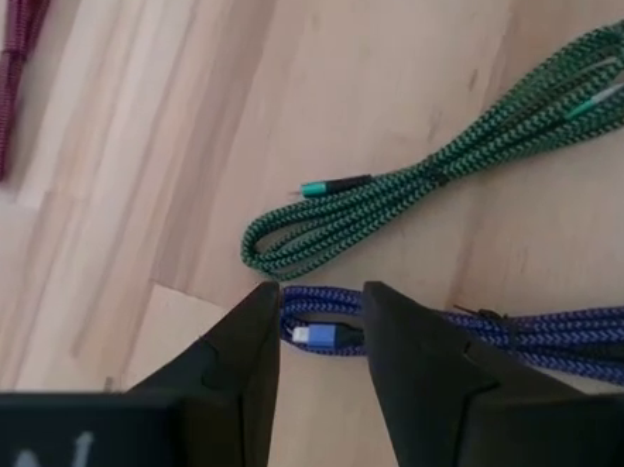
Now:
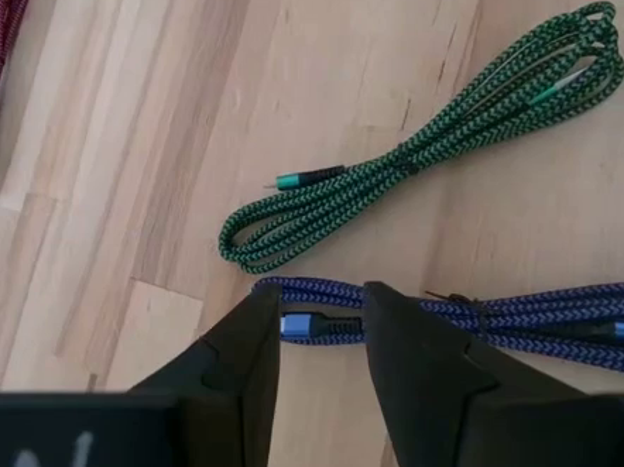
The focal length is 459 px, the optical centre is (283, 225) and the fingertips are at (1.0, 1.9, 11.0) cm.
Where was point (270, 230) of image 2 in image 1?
[294, 238]
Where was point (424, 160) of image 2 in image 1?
[455, 171]
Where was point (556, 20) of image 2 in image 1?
[597, 33]
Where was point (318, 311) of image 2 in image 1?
[343, 321]
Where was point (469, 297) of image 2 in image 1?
[499, 312]
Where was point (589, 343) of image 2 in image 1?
out of view
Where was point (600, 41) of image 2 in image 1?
out of view
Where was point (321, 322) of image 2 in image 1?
[345, 333]
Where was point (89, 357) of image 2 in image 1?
[106, 360]
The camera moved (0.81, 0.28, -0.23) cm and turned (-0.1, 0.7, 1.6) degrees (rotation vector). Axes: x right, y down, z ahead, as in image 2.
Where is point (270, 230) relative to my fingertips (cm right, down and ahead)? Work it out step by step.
In image 1: (294, 238)
Lens distortion: small
Without the rotation = (294, 238) rotated by (0.1, -0.7, -1.6) degrees = (289, 237)
Shift in x = 289 − 270 = 19 px
Pixels from centre = 289 − 283 = 6 px
Depth = (focal length × move right − pixels from centre × move ahead) ÷ shift = (459 × 0.81 − 6 × (-0.23)) ÷ 19 = (371.79 − (-1.38)) ÷ 19 = 373.17 ÷ 19 = 19.6 cm
Right of the camera = (x − centre x) × depth ÷ focal length = (270 − 283) × 19.6 ÷ 459 = -0.6 cm
Down from the camera = (y − centre y) × depth ÷ focal length = (230 − 225) × 19.6 ÷ 459 = 0.2 cm
From the fingertips = (right, down, depth) − fingertips = (-0.6, 0.2, 19.6) − (1.0, 1.9, 11.0) = (-1.6, -1.7, 8.6) cm
Would the fingertips close on that exact spot? no
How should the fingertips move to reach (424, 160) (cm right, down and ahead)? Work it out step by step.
In image 1: (455, 171)
Lens distortion: small
Without the rotation = (455, 171) rotated by (0.1, -0.7, -1.6) degrees = (447, 166)
Shift in x = 447 − 424 = 23 px
Pixels from centre = 447 − 283 = 164 px
Depth = (focal length × move right − pixels from centre × move ahead) ÷ shift = (459 × 0.81 − 164 × (-0.23)) ÷ 23 = (371.79 − (-37.72)) ÷ 23 = 409.51 ÷ 23 = 17.8 cm
Right of the camera = (x − centre x) × depth ÷ focal length = (424 − 283) × 17.8 ÷ 459 = 5.5 cm
Down from the camera = (y − centre y) × depth ÷ focal length = (160 − 225) × 17.8 ÷ 459 = -2.5 cm
From the fingertips = (right, down, depth) − fingertips = (5.5, -2.5, 17.8) − (1.0, 1.9, 11.0) = (4.5, -4.4, 6.8) cm
Would the fingertips close on that exact spot? no
